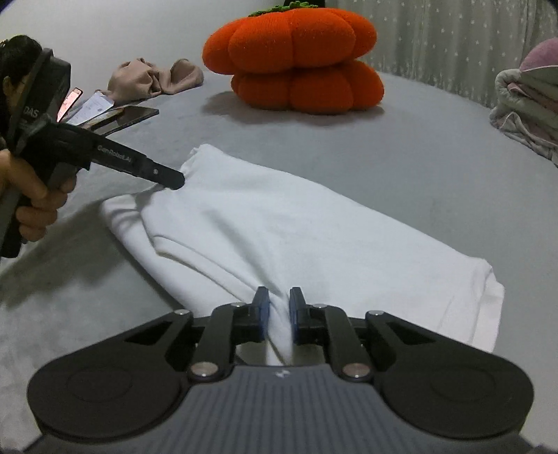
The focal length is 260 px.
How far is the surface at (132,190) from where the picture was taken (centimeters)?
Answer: It's about 28.4 cm away.
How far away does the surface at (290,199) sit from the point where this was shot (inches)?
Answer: Close to 8.1 in.
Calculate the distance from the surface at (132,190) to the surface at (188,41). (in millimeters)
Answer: Looks like 1757 mm.
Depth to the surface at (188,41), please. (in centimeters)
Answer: About 138.2 cm from the camera.
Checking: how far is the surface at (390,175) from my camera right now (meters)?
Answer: 0.305 m.
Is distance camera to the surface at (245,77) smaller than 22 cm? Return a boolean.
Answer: false
